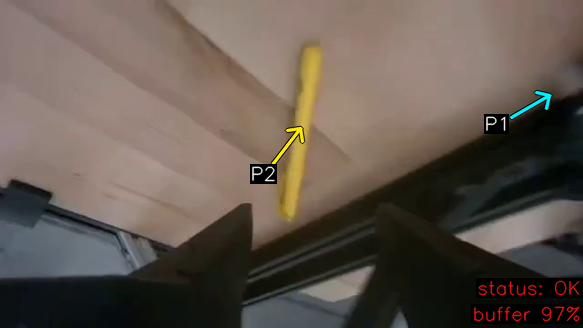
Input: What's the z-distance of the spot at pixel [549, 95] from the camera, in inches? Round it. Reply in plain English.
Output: Somewhere near 6 inches.
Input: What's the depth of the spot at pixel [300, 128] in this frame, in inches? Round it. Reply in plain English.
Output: I'd say 6 inches.
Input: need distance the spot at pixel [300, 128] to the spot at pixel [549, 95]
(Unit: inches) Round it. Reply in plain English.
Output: Somewhere around 5 inches.
